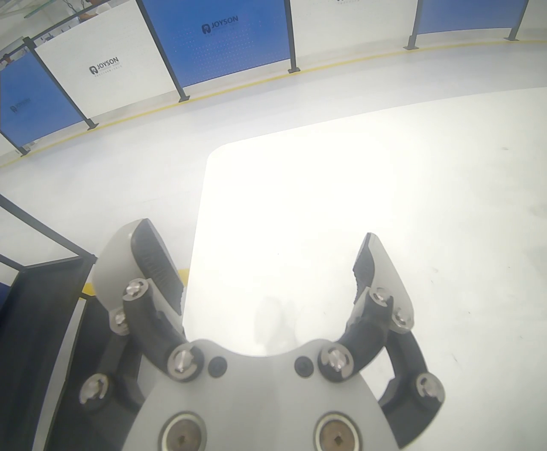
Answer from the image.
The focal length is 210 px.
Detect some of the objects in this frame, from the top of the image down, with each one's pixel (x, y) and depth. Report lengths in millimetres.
1. white partition panel: [323, 29]; 2260 mm
2. blue partition panel: [201, 40]; 2251 mm
3. white partition panel: [111, 60]; 2308 mm

